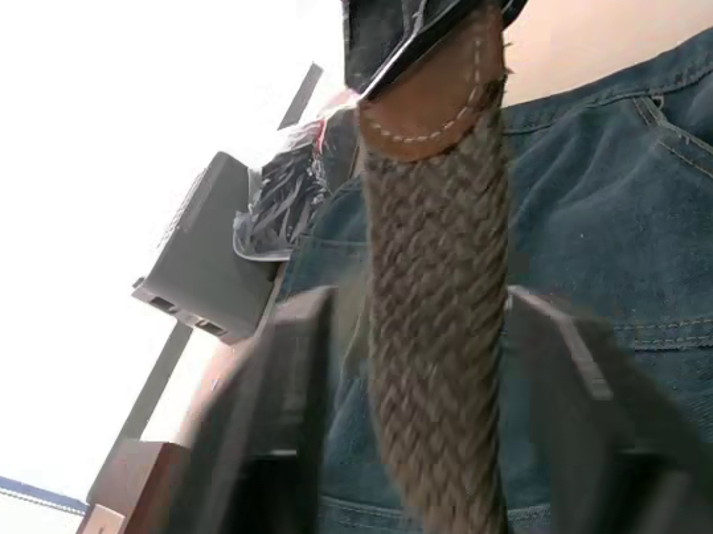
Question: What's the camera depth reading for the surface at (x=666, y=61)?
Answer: around 240 mm

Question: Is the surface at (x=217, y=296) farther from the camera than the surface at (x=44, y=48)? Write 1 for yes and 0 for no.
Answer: 0

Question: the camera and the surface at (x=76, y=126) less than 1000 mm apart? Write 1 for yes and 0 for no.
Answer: 1

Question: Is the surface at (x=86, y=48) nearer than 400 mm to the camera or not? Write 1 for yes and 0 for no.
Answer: 0

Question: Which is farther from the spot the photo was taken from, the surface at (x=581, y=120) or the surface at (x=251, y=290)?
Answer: the surface at (x=251, y=290)

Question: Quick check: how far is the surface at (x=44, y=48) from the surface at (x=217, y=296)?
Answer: around 536 mm

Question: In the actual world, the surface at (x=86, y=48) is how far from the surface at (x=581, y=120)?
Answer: around 785 mm

